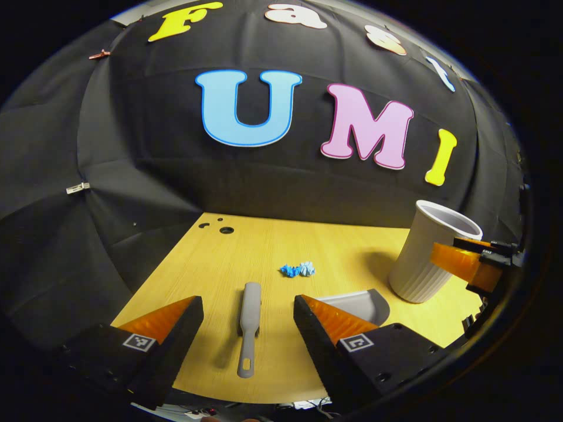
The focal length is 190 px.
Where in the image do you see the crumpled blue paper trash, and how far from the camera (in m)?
[297,269], 0.473 m

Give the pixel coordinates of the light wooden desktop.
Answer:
(202, 281)

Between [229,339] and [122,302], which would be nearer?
[229,339]

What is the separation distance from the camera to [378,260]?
57.5 cm

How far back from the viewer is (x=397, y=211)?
768 mm

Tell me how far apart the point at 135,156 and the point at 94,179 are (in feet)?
0.63

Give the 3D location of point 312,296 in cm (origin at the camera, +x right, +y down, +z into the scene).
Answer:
(8.3, 23.3, 40.8)

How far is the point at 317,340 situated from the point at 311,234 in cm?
61.8

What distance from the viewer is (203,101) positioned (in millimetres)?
486

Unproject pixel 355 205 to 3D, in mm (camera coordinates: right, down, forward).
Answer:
(307, -27, 737)

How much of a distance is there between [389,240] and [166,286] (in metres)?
0.83

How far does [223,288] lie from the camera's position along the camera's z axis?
39.0 centimetres

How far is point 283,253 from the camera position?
0.56m

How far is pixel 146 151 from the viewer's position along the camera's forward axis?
537mm

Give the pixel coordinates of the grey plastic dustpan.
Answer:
[360, 303]

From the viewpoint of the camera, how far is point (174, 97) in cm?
45.9

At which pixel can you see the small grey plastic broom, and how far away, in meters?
(249, 329), 0.245 meters

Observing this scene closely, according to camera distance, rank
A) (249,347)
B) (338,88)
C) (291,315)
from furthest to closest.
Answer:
(338,88) > (291,315) > (249,347)

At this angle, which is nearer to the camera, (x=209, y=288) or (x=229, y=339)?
(x=229, y=339)

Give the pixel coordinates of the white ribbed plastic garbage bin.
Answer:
(415, 262)

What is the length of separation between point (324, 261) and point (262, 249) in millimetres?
198

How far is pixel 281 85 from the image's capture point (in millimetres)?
491
